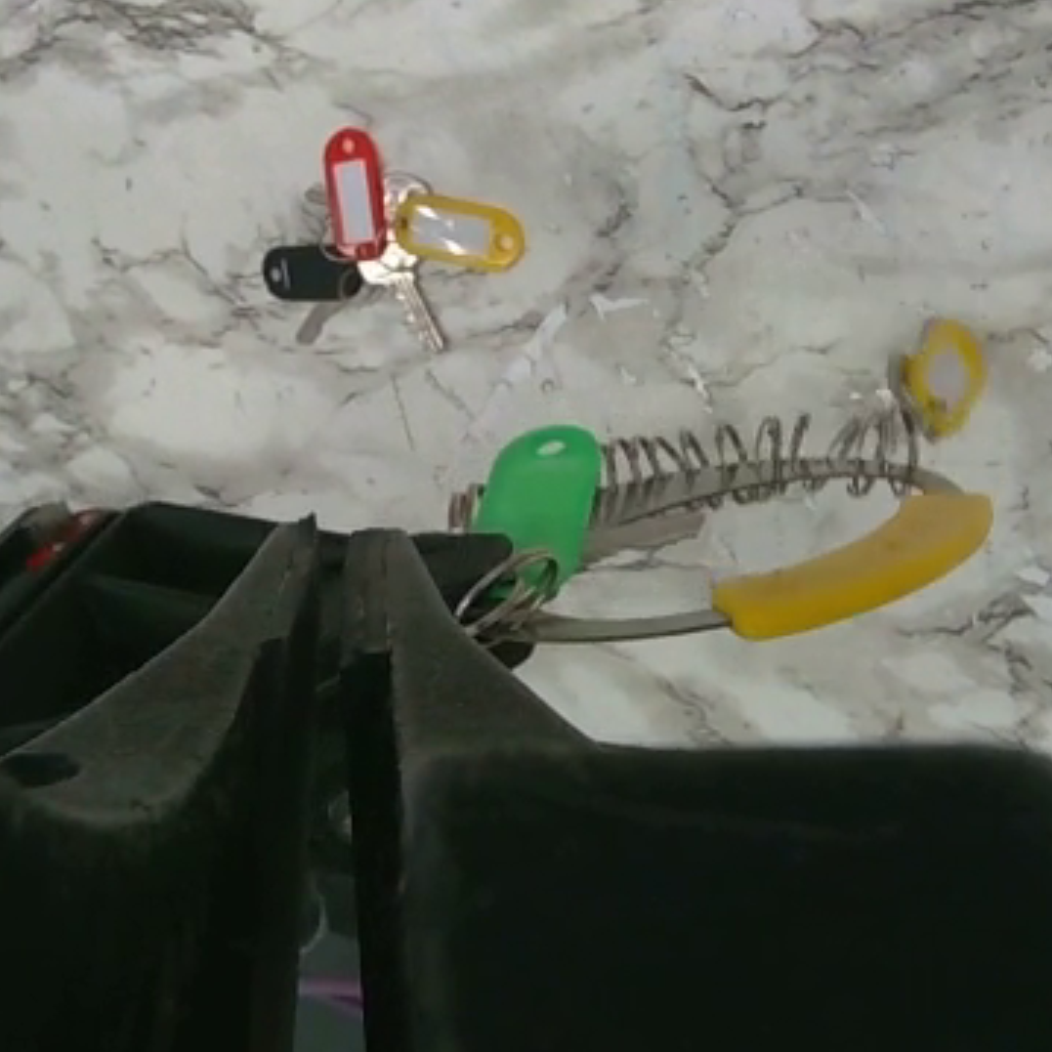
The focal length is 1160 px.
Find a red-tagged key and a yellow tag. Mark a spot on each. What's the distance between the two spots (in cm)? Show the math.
Red-tagged key: pixel (356, 168), depth ≈ 42.4 cm
Yellow tag: pixel (438, 227), depth ≈ 41.2 cm
Gap in the image plane ≈ 3.8 cm
Depth gap = 42.4 - 41.2 = 1.2 cm
Distance = √(gap in the image plane² + depth gap²) = √(3.8² + 1.2²) = 4.0 cm
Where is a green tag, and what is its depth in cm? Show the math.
Pixel: (543, 482)
Opposite edges: (486, 482), (589, 516)
Size in the image = √((589 - 486)² + (516 - 482)²) = 108 px
Actual size ≈ 2.1 cm
Distance = focal length × actual size / size in the image = 1160 × 2.1 / 108 = 22.6 cm
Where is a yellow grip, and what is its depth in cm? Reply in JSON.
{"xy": [836, 578], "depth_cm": 19.7}
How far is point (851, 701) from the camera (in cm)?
39.0
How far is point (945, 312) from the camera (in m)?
0.336
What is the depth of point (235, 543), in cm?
22.2
